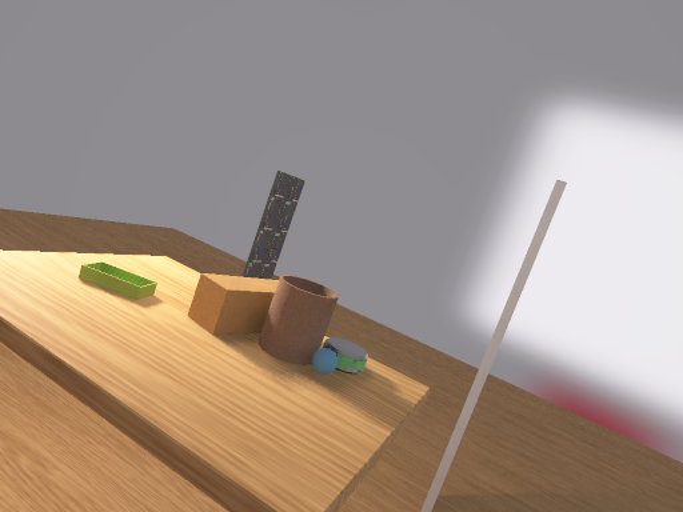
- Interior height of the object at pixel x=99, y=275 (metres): 0.02
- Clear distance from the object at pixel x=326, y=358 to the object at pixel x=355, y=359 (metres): 0.02
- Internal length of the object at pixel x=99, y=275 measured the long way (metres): 0.11
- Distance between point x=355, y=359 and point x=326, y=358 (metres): 0.08
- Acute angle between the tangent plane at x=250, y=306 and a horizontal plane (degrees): 90
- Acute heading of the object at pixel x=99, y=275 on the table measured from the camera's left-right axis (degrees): 6
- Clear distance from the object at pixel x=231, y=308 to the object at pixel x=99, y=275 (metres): 0.09
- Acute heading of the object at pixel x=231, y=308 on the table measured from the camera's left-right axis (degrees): 52
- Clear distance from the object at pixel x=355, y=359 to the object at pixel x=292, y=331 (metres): 0.01
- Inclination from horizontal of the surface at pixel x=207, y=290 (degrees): 90
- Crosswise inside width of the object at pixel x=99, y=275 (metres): 0.05
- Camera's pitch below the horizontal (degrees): 7
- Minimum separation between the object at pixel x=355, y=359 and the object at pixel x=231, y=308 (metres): 0.09
